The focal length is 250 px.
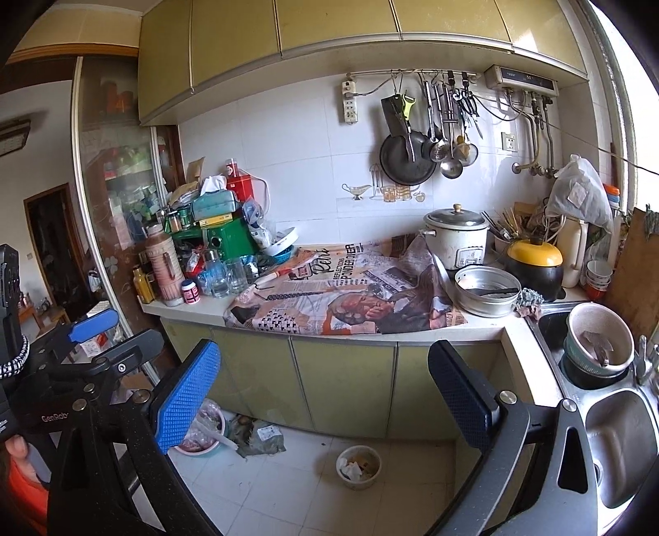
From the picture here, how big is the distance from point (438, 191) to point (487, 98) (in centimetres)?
49.6

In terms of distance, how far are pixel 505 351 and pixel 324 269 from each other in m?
0.732

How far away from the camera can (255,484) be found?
0.816 meters

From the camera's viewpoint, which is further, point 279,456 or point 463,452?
point 279,456

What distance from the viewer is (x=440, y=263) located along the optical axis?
0.797 m

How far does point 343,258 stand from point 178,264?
2.284ft

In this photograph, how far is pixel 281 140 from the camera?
1.024 m

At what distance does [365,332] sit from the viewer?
649 millimetres

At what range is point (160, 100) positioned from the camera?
751 mm

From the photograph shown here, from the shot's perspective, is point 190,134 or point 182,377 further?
point 190,134

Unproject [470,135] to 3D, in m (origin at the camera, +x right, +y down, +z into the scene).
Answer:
(0.570, -0.526, 0.751)

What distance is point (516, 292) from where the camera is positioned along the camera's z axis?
584 millimetres

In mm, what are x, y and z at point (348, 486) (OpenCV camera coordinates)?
(105, 864, 746)

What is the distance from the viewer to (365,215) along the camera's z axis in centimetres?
108.4

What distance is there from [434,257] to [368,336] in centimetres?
37.6

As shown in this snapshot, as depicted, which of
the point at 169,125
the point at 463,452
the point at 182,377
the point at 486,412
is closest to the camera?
the point at 486,412

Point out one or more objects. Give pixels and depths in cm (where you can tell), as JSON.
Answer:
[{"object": "crumpled grey wrapper", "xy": [261, 439], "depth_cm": 100.3}, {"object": "pink basin", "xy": [202, 432], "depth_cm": 94.1}, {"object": "spread newspaper", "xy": [341, 297], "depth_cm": 81.1}, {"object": "sink", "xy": [618, 445]}]

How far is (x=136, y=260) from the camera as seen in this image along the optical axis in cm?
99.4
